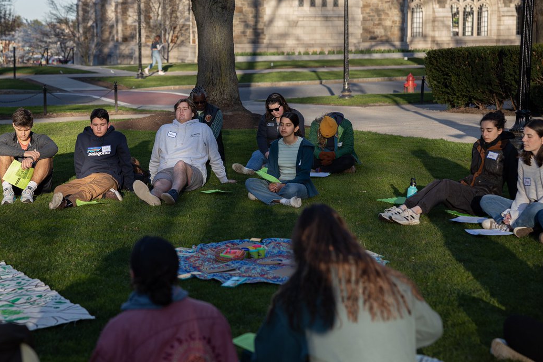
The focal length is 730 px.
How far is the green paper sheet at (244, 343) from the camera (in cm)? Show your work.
Endpoints: (232, 341), (254, 341)
Physical span ≈ 11.2 cm
Span in the image = 254 − 232 = 22 px
Depth = focal length × physical span ÷ span in the image = 730 × 11.2 ÷ 22 = 371.6 cm
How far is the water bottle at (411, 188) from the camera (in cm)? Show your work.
Endpoints: (414, 177), (407, 197)
Physical span ≈ 24.8 cm
Span in the image = √((414 − 407)² + (197 − 177)²) = 21 px
Depth = focal length × physical span ÷ span in the image = 730 × 24.8 ÷ 21 = 862.1 cm
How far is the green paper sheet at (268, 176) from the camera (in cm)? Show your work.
Endpoints: (255, 172), (280, 182)
Physical span ≈ 32.5 cm
Span in the image = √((280 − 255)² + (182 − 172)²) = 27 px
Depth = focal length × physical span ÷ span in the image = 730 × 32.5 ÷ 27 = 878.7 cm
